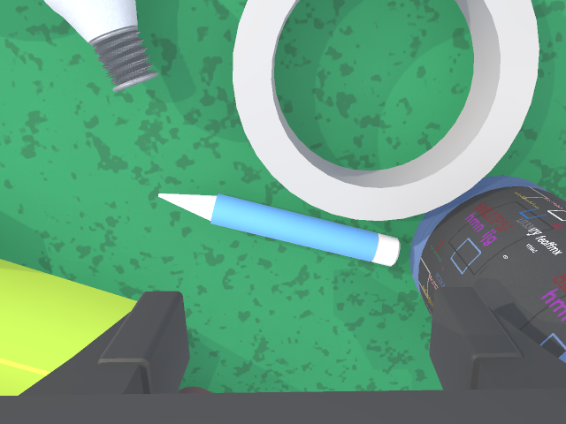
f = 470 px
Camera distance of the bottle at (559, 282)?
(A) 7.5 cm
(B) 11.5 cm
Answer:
(B)
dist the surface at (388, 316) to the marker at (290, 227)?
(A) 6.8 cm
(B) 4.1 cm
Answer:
(A)
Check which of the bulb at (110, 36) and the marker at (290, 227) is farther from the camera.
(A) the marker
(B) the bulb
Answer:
(A)
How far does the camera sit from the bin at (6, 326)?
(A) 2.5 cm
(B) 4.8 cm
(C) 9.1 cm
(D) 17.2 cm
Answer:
(D)
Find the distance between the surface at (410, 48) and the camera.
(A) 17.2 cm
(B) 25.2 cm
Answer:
(A)
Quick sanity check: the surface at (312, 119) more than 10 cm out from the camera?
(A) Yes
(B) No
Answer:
(A)
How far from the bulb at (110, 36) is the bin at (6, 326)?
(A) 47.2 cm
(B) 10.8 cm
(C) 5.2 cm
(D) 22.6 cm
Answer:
(B)
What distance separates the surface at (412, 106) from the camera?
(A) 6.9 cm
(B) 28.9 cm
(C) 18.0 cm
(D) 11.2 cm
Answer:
(C)
